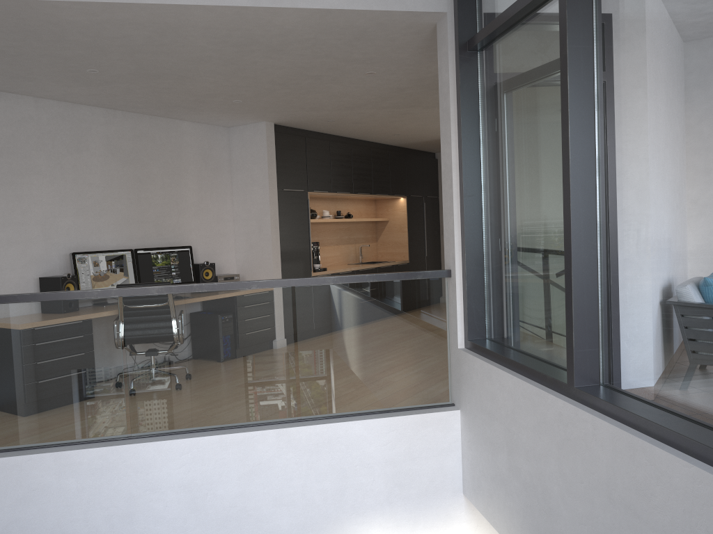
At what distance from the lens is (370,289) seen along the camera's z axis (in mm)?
3906

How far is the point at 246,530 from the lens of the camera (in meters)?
3.72

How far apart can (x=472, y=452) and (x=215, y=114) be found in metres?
4.62

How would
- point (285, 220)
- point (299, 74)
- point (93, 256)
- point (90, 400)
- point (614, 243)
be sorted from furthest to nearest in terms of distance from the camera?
point (285, 220) → point (93, 256) → point (299, 74) → point (90, 400) → point (614, 243)

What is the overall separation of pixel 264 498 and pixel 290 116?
4519 millimetres

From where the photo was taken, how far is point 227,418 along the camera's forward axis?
3769 millimetres

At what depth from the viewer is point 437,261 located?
11038mm

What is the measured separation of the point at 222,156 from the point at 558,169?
5.30m

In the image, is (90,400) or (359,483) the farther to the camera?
(359,483)

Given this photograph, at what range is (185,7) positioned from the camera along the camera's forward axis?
3557 millimetres

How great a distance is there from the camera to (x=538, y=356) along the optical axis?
3.24 metres

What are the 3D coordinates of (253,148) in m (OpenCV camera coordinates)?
(-1.24, -1.42, 7.38)

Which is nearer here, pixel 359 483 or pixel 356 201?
pixel 359 483

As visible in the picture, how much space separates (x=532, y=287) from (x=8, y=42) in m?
3.66

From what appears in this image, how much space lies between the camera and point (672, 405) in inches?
88.9

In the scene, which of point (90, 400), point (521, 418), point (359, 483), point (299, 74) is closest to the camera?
point (521, 418)

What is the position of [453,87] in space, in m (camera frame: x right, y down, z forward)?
(0.60, -1.12, 3.84)

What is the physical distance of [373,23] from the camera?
3971mm

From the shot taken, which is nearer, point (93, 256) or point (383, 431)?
point (383, 431)

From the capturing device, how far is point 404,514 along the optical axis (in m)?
3.92

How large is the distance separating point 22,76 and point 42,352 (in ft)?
8.35

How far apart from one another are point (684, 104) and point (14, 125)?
533 cm

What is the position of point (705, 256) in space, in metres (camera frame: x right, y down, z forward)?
(1.17, -0.03, 2.07)
